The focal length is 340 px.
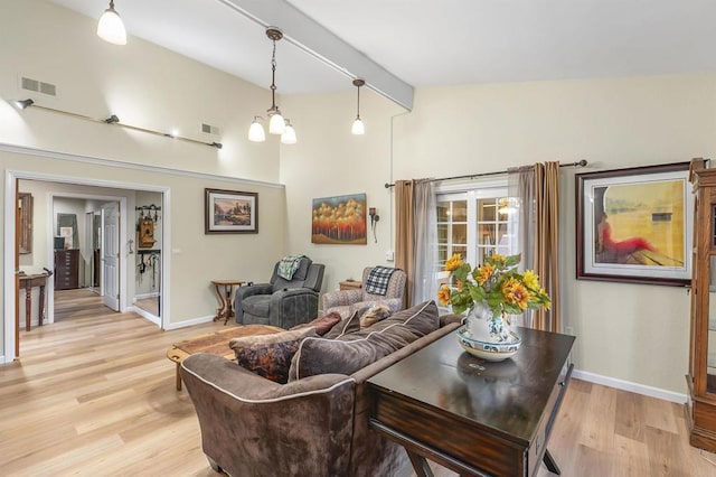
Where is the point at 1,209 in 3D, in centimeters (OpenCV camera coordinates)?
(-381, -31, 363)

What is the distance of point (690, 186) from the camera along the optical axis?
283cm

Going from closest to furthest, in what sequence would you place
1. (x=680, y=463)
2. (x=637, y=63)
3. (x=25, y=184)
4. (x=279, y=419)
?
(x=279, y=419), (x=680, y=463), (x=637, y=63), (x=25, y=184)

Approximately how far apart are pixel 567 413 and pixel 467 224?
218cm

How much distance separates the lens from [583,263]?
335 cm

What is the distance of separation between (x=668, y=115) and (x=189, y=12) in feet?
15.8

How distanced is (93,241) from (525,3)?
9.71 m

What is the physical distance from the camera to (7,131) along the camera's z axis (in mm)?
3695

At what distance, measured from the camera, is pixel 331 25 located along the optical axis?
9.78ft

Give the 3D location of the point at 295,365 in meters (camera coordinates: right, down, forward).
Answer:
(-0.29, 0.59, 1.58)

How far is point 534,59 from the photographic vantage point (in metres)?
3.05

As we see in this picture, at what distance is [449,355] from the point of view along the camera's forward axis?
5.72ft

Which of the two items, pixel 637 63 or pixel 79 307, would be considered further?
pixel 79 307

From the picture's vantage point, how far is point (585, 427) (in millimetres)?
2561

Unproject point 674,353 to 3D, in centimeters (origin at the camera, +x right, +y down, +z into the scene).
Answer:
(274, 99, 294)

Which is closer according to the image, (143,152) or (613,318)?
(613,318)

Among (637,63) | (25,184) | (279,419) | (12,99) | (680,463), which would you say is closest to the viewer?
(279,419)

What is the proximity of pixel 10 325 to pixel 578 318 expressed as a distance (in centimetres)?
602

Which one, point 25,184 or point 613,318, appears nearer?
point 613,318

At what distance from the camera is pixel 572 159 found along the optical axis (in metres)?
3.41

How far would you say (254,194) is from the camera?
5.96 meters

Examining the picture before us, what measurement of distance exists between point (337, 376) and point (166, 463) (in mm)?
1562

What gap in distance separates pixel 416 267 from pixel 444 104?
2094 mm
